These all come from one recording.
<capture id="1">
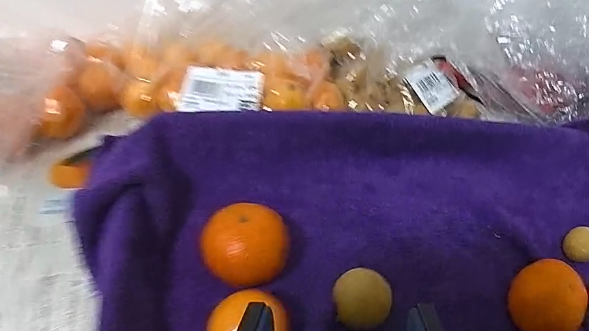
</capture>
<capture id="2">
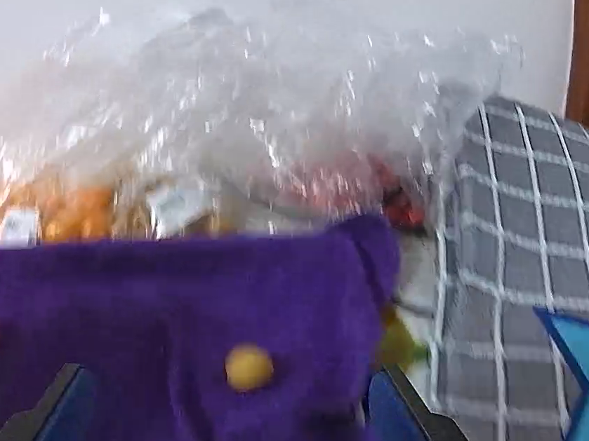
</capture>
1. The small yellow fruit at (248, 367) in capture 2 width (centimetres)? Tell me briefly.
2.7 centimetres
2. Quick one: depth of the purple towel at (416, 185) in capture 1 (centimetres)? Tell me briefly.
Somewhere near 26.9 centimetres.
